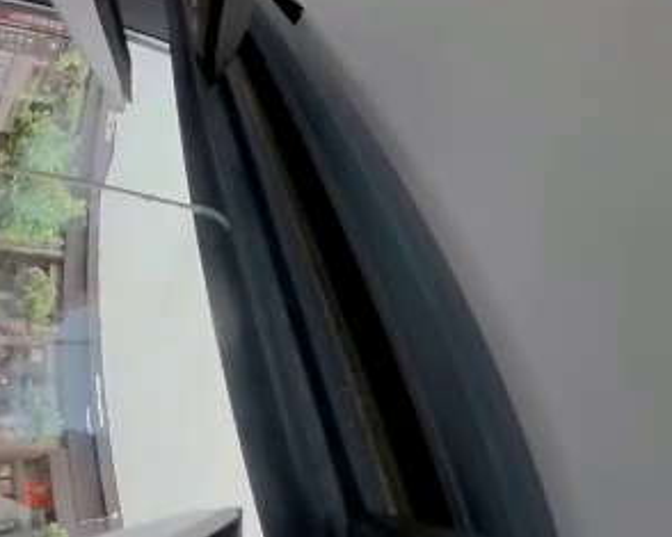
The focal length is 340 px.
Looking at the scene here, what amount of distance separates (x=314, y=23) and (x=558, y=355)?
463 mm

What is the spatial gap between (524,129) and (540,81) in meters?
0.039

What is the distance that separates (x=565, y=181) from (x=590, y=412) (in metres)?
0.143

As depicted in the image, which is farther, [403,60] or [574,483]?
[403,60]

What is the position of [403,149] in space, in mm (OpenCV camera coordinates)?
(59, -104, 302)

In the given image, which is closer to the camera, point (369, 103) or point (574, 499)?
point (574, 499)

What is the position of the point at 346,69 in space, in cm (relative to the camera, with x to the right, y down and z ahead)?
(1.5, -21.8, 36.8)

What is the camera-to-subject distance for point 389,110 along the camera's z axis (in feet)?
1.045

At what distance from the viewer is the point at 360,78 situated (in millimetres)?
351

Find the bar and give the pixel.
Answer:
[245,275]

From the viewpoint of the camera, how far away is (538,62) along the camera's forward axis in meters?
0.227

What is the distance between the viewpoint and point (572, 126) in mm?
208

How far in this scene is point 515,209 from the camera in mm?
229

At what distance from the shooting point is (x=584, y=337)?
18.5 cm

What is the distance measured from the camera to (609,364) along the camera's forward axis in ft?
0.564

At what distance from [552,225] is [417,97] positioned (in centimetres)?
16.4

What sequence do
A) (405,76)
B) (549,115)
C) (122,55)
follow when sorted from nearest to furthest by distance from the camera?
(122,55)
(549,115)
(405,76)

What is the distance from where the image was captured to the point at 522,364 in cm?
20.8
